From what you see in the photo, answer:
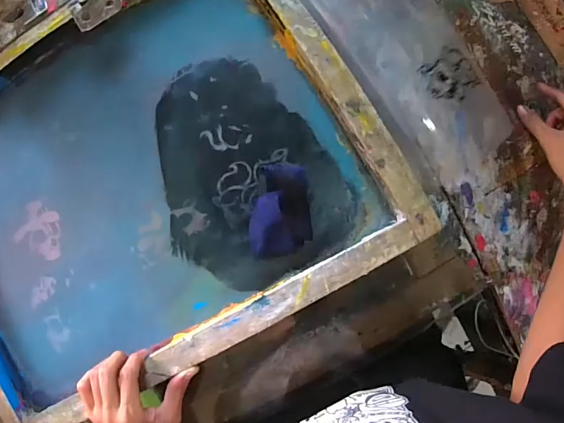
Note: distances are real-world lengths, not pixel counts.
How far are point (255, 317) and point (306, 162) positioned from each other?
0.171 meters

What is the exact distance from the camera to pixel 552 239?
482 mm

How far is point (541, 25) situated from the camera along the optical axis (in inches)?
18.47

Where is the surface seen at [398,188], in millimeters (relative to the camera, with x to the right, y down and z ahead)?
(114, -23, 416)

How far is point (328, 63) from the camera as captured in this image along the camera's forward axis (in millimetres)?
431

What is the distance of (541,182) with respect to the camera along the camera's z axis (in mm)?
489

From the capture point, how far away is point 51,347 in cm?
43.9

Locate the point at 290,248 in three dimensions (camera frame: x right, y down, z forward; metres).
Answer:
(0.009, 0.037, 0.441)

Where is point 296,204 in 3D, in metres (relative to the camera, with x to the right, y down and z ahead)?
(0.014, -0.007, 0.437)

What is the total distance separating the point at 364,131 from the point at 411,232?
0.110 meters

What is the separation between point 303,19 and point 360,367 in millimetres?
402

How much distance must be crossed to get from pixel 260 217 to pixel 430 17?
0.342 metres

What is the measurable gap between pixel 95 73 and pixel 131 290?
0.866ft

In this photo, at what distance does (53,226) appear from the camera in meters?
0.458

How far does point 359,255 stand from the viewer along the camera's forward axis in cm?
41.4

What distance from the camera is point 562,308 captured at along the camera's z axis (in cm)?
36.9

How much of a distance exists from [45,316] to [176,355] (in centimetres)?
17.9

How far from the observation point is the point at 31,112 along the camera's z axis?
1.545ft
